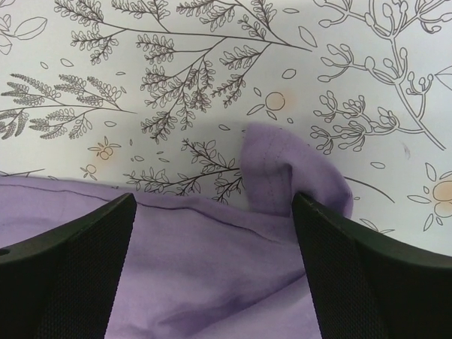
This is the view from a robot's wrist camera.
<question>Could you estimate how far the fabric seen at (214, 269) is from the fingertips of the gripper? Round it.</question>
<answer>Close to 2 in.</answer>
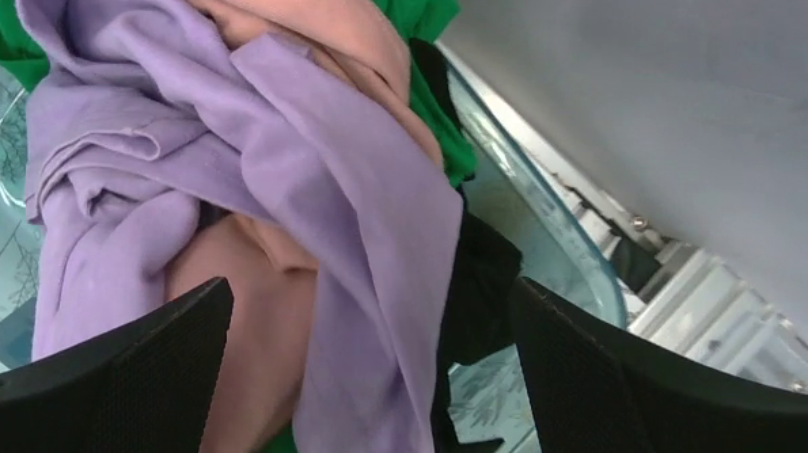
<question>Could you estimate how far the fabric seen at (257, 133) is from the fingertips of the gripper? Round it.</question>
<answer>Close to 2 in.</answer>
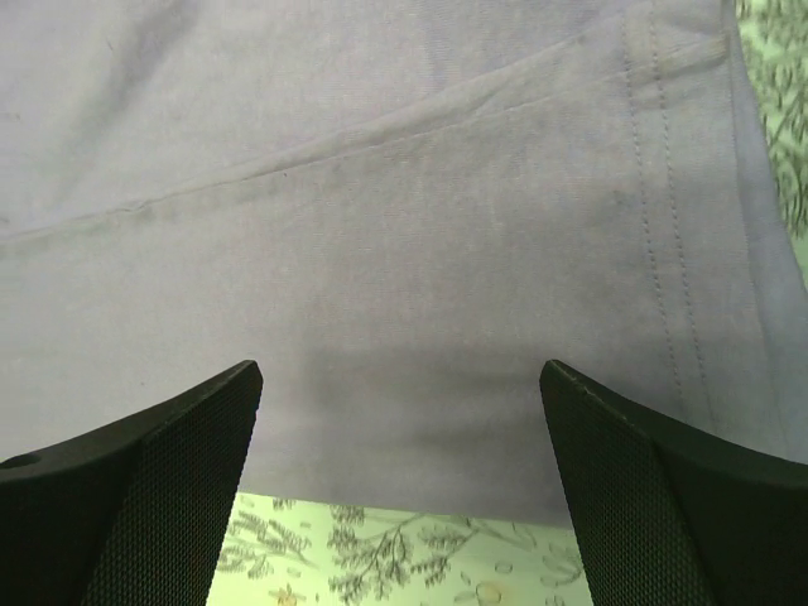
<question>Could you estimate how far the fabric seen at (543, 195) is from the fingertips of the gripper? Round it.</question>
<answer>Close to 3 in.</answer>
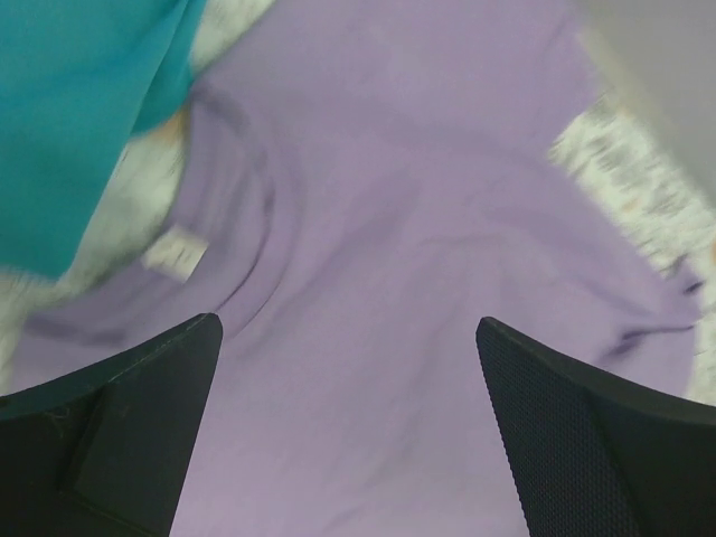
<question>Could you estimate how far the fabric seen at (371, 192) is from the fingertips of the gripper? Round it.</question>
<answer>Close to 8 in.</answer>
